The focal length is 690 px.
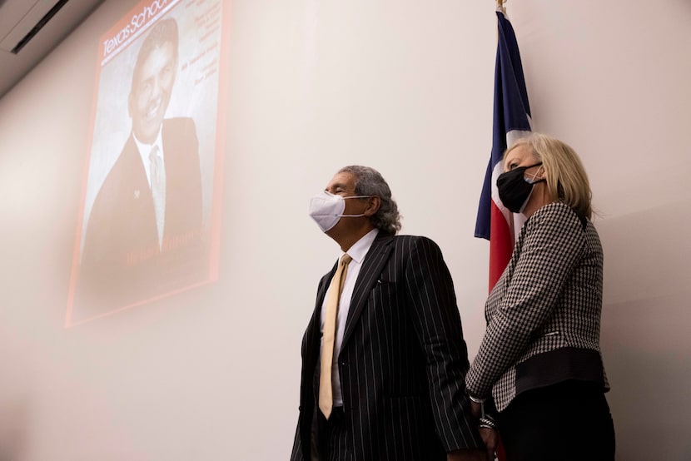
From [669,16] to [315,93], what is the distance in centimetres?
171

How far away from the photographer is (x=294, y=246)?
3.17m

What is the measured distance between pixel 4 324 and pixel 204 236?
258 cm

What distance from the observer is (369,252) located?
204 centimetres

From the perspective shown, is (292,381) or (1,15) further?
(1,15)

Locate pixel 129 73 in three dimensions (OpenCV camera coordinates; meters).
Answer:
(-1.52, -1.10, 4.82)

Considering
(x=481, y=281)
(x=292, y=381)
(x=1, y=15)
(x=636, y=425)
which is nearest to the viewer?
(x=636, y=425)

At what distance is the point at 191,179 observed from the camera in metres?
3.86

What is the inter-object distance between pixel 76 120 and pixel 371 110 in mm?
3252

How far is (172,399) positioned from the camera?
3418 mm

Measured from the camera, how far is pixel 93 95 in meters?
5.21

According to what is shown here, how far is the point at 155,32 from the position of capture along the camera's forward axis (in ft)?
15.2

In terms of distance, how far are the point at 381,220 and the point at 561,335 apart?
0.84 m

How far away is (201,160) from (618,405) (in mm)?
2632

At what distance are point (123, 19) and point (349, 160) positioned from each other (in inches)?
117

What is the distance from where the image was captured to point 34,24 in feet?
19.0

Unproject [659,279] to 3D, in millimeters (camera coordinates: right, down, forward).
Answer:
(878, 136, 1917)

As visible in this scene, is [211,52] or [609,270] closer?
[609,270]

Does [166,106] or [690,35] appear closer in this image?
[690,35]

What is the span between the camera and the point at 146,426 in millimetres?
3498

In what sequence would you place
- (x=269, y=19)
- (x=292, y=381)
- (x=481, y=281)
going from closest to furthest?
1. (x=481, y=281)
2. (x=292, y=381)
3. (x=269, y=19)

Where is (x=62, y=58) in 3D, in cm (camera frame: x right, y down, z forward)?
(-246, -150, 597)

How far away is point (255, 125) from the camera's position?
3.66 meters
